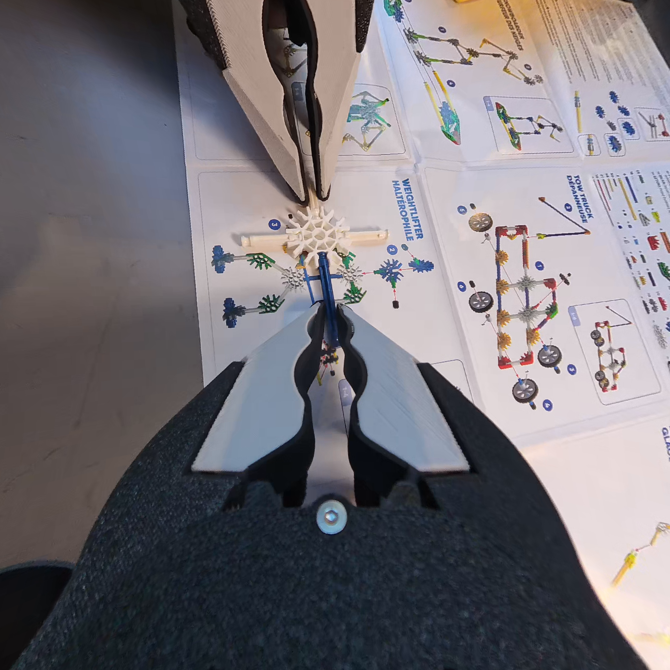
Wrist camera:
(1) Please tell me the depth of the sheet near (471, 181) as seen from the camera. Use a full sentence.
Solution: Along the camera's viewing axis, the sheet near (471, 181) is 19.7 centimetres out.
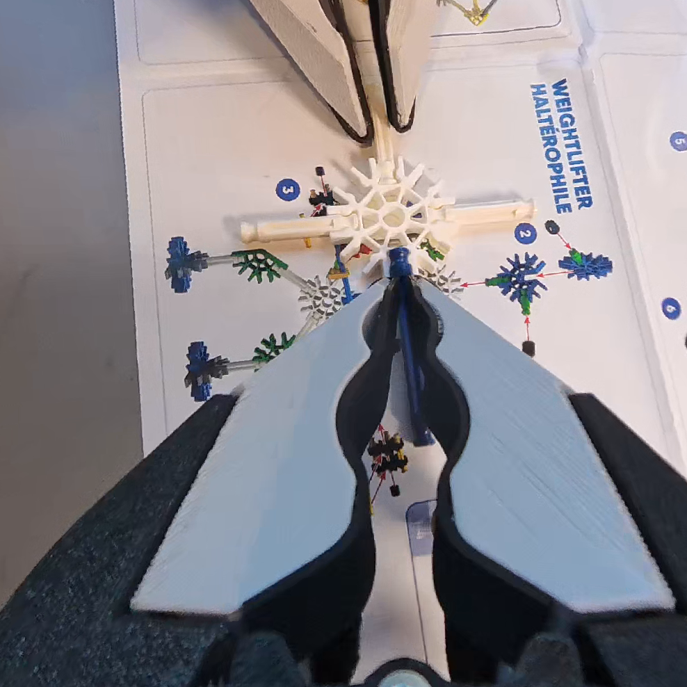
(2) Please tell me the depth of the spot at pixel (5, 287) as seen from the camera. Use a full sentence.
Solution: Along the camera's viewing axis, the spot at pixel (5, 287) is 16.4 centimetres out.
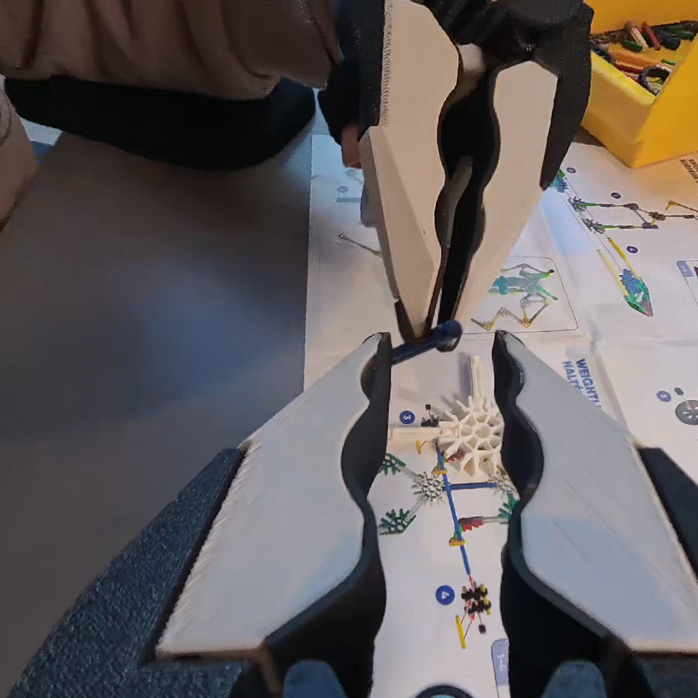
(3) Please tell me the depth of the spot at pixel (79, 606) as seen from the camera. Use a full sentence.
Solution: Along the camera's viewing axis, the spot at pixel (79, 606) is 7.2 centimetres out.
